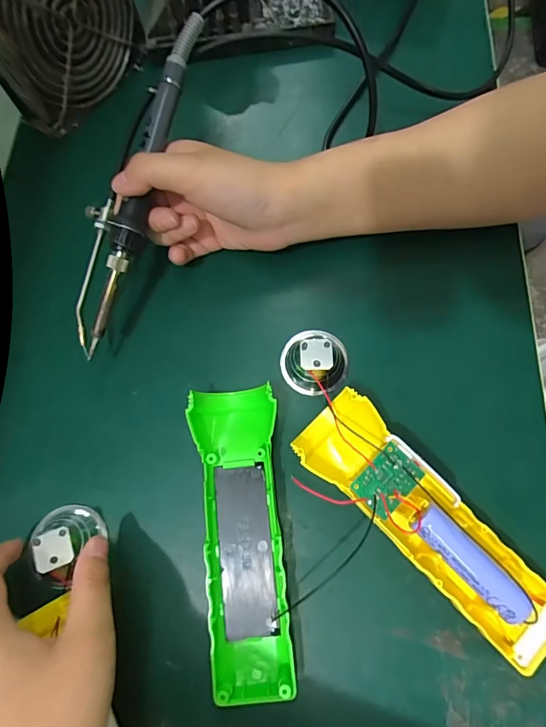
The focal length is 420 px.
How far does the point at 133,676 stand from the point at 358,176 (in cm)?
30.5

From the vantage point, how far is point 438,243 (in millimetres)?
297

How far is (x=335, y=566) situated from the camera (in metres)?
0.245

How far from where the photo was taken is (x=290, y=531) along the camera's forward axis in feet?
0.822

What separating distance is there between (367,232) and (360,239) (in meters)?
0.011

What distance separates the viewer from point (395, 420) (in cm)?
26.7

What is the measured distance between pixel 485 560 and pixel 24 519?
258 mm

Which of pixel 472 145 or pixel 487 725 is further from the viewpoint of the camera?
pixel 472 145

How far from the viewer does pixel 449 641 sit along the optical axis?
9.11 inches

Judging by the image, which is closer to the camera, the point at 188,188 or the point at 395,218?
the point at 188,188

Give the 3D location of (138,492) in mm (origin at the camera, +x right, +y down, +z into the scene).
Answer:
(-84, 81, 263)

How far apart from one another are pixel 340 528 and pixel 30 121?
0.394 m

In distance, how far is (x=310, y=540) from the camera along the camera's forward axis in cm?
24.9

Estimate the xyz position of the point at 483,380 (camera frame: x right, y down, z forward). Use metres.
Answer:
(0.133, 0.010, 0.267)

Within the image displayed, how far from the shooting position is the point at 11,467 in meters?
0.263

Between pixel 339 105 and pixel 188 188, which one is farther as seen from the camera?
pixel 339 105

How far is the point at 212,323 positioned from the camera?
0.296 m

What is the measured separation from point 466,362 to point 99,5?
1.213 feet

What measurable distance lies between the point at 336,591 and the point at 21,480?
202mm

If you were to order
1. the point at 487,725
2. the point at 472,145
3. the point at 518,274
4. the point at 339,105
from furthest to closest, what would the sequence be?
1. the point at 339,105
2. the point at 518,274
3. the point at 472,145
4. the point at 487,725

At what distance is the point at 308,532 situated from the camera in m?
0.250

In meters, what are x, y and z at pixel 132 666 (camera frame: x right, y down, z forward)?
(-0.075, 0.161, 0.224)

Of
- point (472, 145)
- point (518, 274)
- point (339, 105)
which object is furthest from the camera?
point (339, 105)
